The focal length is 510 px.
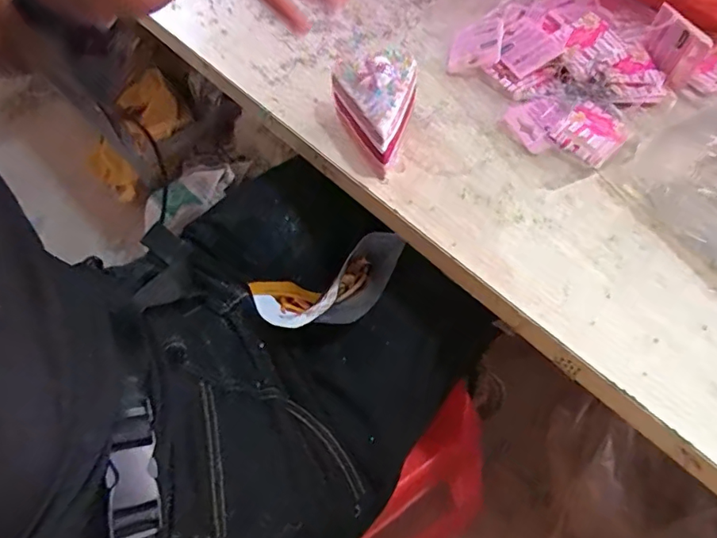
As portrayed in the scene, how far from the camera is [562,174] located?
1.225 ft

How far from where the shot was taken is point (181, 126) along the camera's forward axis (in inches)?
55.98

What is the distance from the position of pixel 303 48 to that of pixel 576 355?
36.6 centimetres

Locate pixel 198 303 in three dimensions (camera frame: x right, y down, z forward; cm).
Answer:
(-13.2, 2.9, 42.7)

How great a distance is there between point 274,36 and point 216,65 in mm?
67

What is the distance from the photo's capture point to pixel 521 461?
2.959 feet

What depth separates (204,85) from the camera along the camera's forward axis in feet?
4.752

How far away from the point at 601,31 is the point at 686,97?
0.289ft

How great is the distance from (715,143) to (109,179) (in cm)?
145.1

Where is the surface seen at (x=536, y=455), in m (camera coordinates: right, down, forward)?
(0.315, 0.331, 0.893)

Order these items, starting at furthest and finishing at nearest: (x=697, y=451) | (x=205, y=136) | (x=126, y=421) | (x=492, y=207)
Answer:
(x=205, y=136) → (x=492, y=207) → (x=126, y=421) → (x=697, y=451)

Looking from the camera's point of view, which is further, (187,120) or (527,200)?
(187,120)

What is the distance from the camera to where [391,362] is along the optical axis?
409mm

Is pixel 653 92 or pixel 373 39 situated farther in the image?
pixel 373 39

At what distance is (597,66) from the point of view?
412mm

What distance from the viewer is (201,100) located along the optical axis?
4.713 ft

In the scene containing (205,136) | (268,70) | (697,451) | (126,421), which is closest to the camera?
(697,451)

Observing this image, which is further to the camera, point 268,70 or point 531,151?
point 268,70

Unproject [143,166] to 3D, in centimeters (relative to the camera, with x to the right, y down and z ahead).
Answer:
(-52.0, -24.8, 124.6)

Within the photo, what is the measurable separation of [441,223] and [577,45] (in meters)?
0.212

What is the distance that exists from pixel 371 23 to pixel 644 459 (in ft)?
2.495

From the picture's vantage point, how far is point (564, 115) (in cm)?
39.0

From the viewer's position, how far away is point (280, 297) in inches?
17.49
